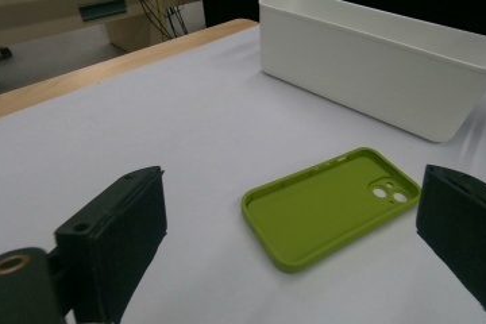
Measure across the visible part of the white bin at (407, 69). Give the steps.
Real size ≈ 25.5 cm
Edge pixels: (261, 39), (481, 94)
Size in the image = √((481 − 261)² + (94 − 39)²) = 227 px
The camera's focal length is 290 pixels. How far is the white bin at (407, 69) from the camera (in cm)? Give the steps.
Depth = focal length × real size ÷ size in the image = 290 × 25.5 ÷ 227 = 32.6 cm
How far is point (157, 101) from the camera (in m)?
0.36
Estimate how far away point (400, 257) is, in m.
0.22
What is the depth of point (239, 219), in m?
0.24
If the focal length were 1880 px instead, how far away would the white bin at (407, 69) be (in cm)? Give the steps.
Depth = focal length × real size ÷ size in the image = 1880 × 25.5 ÷ 227 = 211.2 cm
